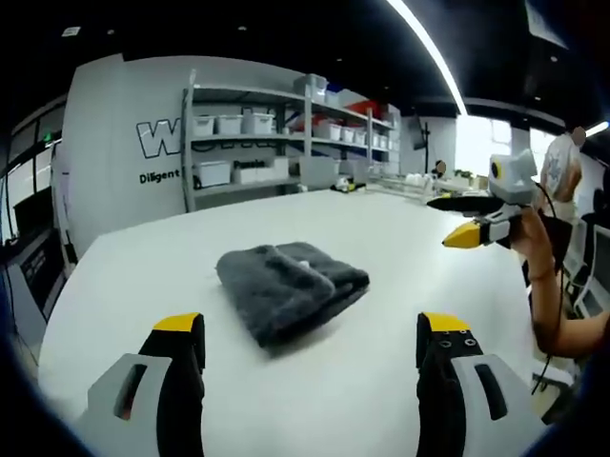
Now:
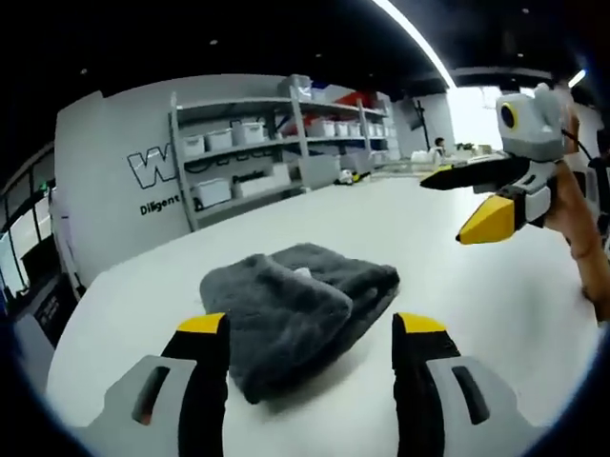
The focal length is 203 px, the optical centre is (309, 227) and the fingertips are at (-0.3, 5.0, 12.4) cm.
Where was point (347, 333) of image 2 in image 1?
[327, 311]
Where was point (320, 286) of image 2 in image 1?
[316, 274]
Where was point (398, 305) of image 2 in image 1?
[366, 299]
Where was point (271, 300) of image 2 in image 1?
[279, 279]
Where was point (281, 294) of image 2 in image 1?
[287, 276]
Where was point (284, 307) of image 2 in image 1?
[288, 284]
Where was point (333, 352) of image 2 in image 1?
[317, 320]
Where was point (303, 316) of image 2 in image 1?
[302, 292]
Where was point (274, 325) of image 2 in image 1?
[281, 295]
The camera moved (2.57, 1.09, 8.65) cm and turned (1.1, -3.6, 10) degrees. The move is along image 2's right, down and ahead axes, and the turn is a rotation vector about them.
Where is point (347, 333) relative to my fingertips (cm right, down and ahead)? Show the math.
Same point in image 1: (327, 311)
Lens distortion: too large to triangulate
Depth ≈ 17.9 cm
Right of the camera ≈ 3.8 cm
Down from the camera ≈ 10.5 cm
From the fingertips = (right, down, depth) − fingertips = (3.8, 10.5, 17.9) − (-0.3, 5.0, 12.4) = (4.1, 5.5, 5.5) cm
Between the fingers? no
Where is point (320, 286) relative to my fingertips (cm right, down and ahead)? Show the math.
Same point in image 1: (316, 274)
Lens distortion: small
With the camera's turn undone = (316, 274) rotated by (-1.1, 3.6, -10) degrees = (337, 275)
Disparity in x = 337 − 320 = 17 px
Pixels from centre = 337 − 309 = 28 px
Depth = (focal length × move right − pixels from centre × move ahead) / disparity = (203 × 2.57 − 28 × 8.65) / 17 = (521.71 − 242.2) / 17 = 279.51 / 17 = 16.4 cm
Right of the camera = (x − centre x) × depth / focal length = (320 − 309) × 16.4 / 203 = 0.9 cm
Down from the camera = (y − centre y) × depth / focal length = (286 − 227) × 16.4 / 203 = 4.8 cm
From the fingertips = (right, down, depth) − fingertips = (0.9, 4.8, 16.4) − (-0.3, 5.0, 12.4) = (1.2, -0.2, 4.0) cm
Between the fingers? no
